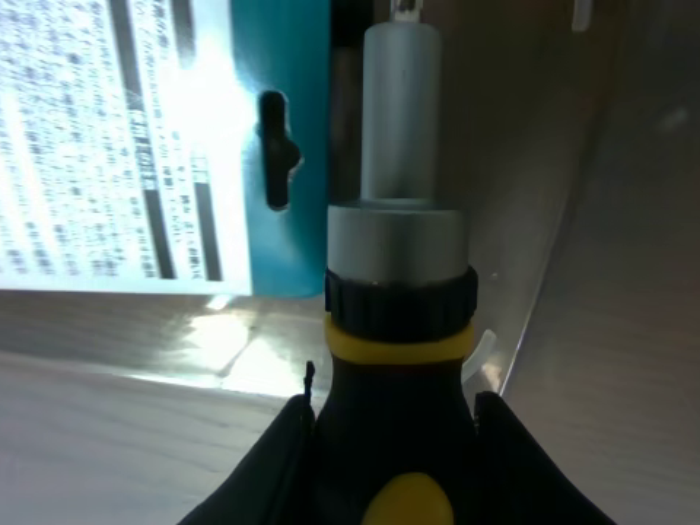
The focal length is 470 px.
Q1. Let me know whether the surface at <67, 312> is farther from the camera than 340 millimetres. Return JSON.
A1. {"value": false}

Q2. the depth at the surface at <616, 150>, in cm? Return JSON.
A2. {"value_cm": 13.4}

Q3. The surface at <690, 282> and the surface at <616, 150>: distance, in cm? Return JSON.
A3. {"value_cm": 5.3}

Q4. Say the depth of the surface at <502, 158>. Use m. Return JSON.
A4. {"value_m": 0.135}

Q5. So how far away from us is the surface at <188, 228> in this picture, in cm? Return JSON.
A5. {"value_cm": 10.9}

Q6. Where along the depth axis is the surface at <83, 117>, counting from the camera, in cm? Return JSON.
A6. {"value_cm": 9.8}

